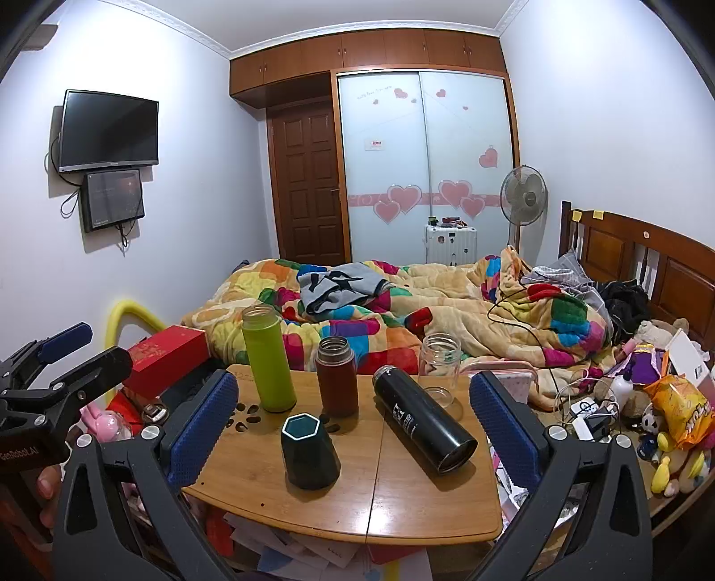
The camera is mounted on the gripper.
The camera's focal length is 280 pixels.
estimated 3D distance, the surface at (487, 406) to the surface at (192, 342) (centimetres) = 80.3
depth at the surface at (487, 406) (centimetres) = 9.7
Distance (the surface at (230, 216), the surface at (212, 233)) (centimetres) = 33.8
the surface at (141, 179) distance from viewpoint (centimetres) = 119.4
